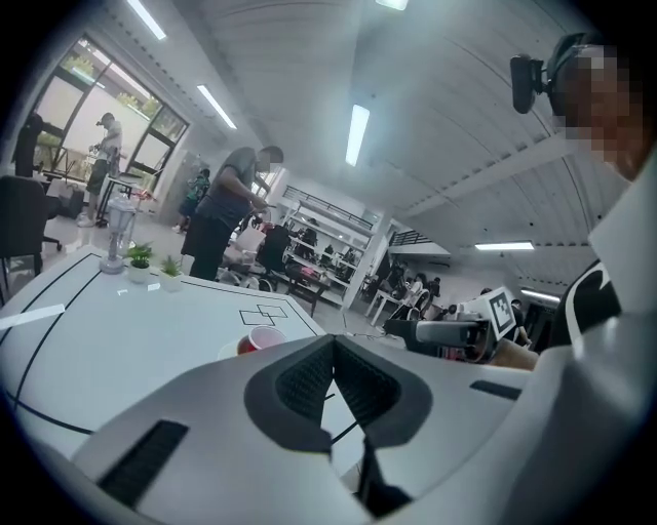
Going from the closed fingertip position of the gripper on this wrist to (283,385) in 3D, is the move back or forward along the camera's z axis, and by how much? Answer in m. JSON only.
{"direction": "back", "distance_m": 0.053}

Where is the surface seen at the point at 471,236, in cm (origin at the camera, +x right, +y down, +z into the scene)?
(325.9, -59.9, 283.1)

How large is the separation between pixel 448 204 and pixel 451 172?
2.646 ft

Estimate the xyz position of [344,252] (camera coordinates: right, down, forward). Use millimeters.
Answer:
(340, -233, 3794)

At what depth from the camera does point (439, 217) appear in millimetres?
2949

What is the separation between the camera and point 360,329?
2768 mm

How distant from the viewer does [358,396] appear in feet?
0.236

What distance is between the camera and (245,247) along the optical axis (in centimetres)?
217.4

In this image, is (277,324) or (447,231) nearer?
(277,324)

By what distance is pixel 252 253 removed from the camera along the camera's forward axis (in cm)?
215.0

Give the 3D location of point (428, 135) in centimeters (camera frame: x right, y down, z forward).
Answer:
(121.5, -157.3, 141.1)

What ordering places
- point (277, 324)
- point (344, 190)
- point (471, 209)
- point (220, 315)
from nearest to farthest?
point (220, 315)
point (277, 324)
point (471, 209)
point (344, 190)

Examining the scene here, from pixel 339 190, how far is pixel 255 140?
99.43 inches

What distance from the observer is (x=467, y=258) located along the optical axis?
367.5 centimetres

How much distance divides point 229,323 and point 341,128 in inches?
110.06

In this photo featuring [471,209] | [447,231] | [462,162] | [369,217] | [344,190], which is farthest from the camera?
[369,217]

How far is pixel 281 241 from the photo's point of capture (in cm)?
290.8

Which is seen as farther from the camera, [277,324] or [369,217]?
[369,217]

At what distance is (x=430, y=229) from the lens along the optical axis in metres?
3.635

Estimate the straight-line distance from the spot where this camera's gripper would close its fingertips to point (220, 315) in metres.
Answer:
0.382

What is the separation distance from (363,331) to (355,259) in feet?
5.664

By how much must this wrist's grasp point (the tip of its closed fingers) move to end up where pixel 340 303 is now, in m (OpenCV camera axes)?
(0.213, 0.879, 3.346)

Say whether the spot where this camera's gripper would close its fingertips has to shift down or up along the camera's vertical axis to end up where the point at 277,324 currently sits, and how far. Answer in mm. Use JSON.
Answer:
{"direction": "down", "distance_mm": 138}

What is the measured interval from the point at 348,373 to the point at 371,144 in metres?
2.826

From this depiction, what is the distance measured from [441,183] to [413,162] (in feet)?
1.985

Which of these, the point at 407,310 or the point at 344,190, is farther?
the point at 344,190

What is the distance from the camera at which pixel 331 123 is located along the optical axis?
1.924 meters
